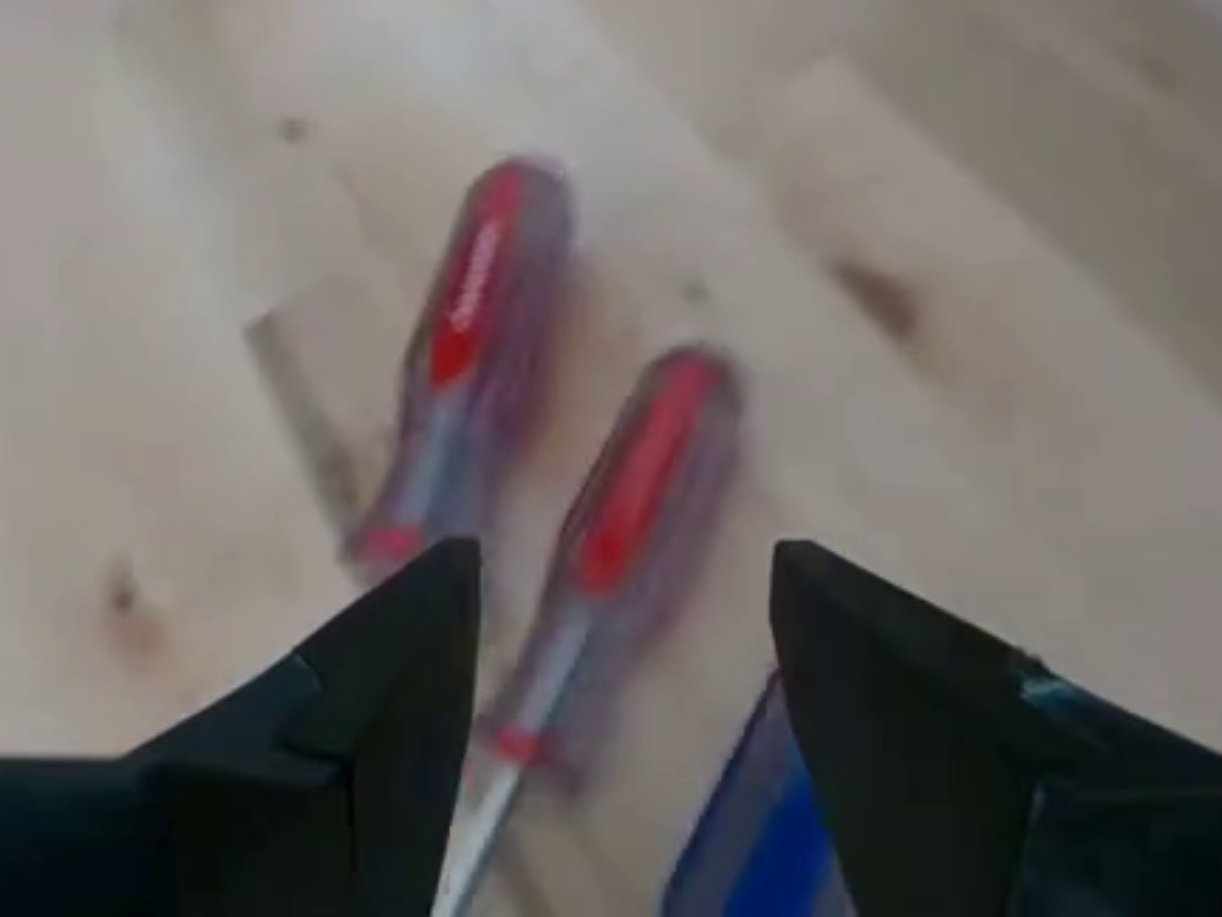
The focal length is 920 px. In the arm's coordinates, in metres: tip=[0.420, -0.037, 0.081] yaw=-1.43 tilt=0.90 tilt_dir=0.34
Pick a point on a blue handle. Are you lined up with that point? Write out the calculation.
Blue handle: at (736, 819)
Spot straight below the gripper: (697, 707)
Gap right in the image ~ 0.007 m
Gap up in the image ~ -0.023 m
Image right, in the arm's axes = (cos(yaw), sin(yaw)) = (cos(-1.43), sin(-1.43)) = (0.140, -0.990)
Image up, in the arm's axes = (-sin(yaw), cos(yaw)) = (0.990, 0.140)
Move = gap right * image right + gap up * image up = 0.007 * (0.140, -0.990) + (-0.023) * (0.990, 0.140) = (-0.022, -0.010) m
Goal = tip + move = (0.420, -0.037) + (-0.022, -0.010) = (0.398, -0.047) m
Distance to move = sqrt((-0.022)**2 + (-0.010)**2) = 0.024 m
Lined up (within 0.02 m)? 0.024 >= 0.02, so no
